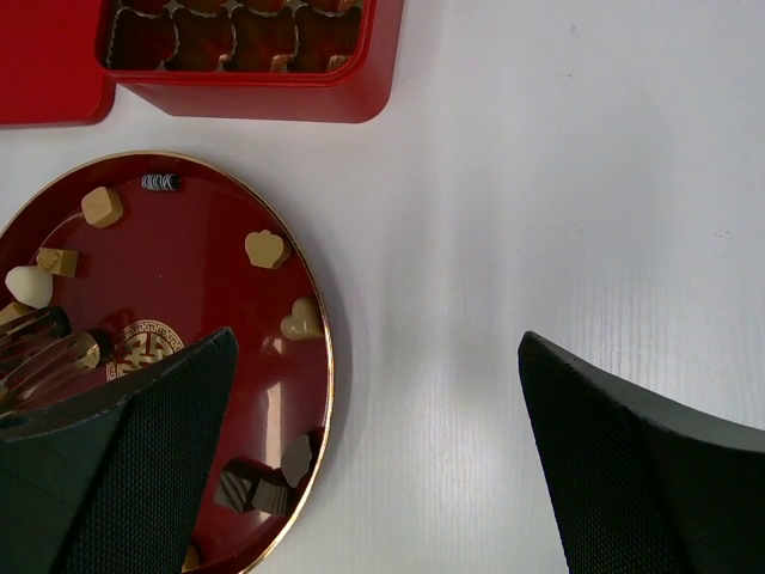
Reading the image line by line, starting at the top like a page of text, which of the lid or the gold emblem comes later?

the gold emblem

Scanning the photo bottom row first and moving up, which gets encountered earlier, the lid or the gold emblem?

the gold emblem

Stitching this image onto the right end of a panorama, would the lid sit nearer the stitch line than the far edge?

yes

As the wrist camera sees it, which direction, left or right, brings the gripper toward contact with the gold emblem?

left

